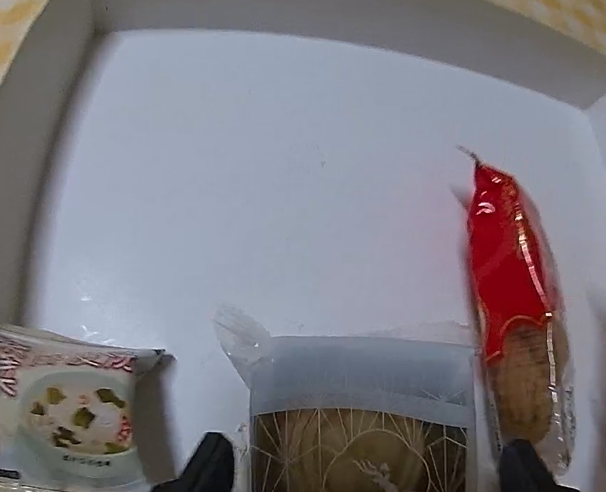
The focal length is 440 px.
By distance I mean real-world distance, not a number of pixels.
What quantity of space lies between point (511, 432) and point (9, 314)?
0.167m

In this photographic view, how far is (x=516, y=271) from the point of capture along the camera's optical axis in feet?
0.437

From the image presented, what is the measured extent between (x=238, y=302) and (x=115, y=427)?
5.3 cm

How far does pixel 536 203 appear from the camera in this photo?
179mm

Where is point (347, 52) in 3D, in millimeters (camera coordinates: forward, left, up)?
(188, -17, 86)

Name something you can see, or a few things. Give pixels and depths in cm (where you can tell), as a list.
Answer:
- deer-marked pastry packet (362, 457)
- red twist-snack packet (507, 259): 13.5 cm
- white box (10, 174)
- green-and-white snack packet (71, 422)

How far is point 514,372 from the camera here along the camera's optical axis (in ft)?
0.416

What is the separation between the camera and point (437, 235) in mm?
161

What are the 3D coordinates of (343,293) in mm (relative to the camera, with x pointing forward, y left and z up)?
(145, -13, -15)

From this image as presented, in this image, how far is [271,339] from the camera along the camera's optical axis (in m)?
0.135

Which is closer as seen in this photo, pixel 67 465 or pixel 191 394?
pixel 67 465

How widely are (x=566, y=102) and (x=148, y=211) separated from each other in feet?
0.709

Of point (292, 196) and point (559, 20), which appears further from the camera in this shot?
point (559, 20)

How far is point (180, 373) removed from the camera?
126 mm

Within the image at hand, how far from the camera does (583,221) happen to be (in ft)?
0.599

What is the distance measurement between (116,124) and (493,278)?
0.467 feet

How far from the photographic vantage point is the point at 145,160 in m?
0.150

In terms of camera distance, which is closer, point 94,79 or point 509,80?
point 94,79
